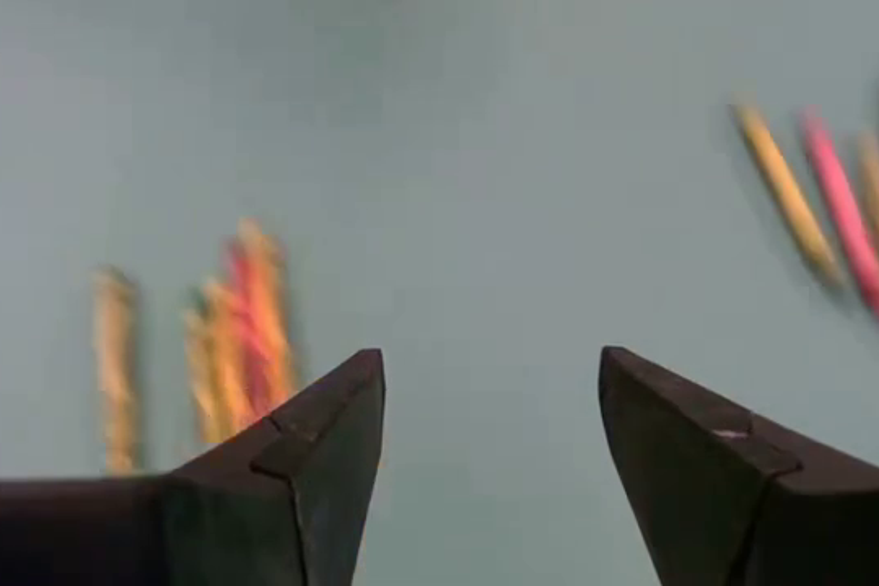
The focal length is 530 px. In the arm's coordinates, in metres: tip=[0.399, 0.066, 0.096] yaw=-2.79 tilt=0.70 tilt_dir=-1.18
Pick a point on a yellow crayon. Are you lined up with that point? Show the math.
Yellow crayon: at (790, 196)
Going straight down, the gripper lands at: (478, 423)
Error right in the picture ≈ 0.134 m
Error up in the picture ≈ 0.095 m
Picture right, in the arm's axes = (cos(yaw), sin(yaw)) = (cos(-2.79), sin(-2.79)) = (-0.939, -0.344)
Picture up, in the arm's axes = (-sin(yaw), cos(yaw)) = (0.344, -0.939)
Move = error right * picture right + error up * picture up = 0.134 * (-0.939, -0.344) + 0.095 * (0.344, -0.939) = (-0.093, -0.135) m
New position = tip + move = (0.399, 0.066) + (-0.093, -0.135) = (0.306, -0.069) m
Distance to move = sqrt((-0.093)^2 + (-0.135)^2) = 0.164 m
Lined up (within 0.02 m)? 0.164 >= 0.02, so no
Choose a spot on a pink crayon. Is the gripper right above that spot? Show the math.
Pink crayon: at (865, 266)
Going straight down, the gripper lands at: (478, 423)
Error right in the picture ≈ 0.161 m
Error up in the picture ≈ 0.064 m
Picture right, in the arm's axes = (cos(yaw), sin(yaw)) = (cos(-2.79), sin(-2.79)) = (-0.939, -0.344)
Picture up, in the arm's axes = (-sin(yaw), cos(yaw)) = (0.344, -0.939)
Move = error right * picture right + error up * picture up = 0.161 * (-0.939, -0.344) + 0.064 * (0.344, -0.939) = (-0.129, -0.115) m
New position = tip + move = (0.399, 0.066) + (-0.129, -0.115) = (0.270, -0.049) m
Distance to move = sqrt((-0.129)^2 + (-0.115)^2) = 0.173 m
Lined up (within 0.02 m)? 0.173 >= 0.02, so no
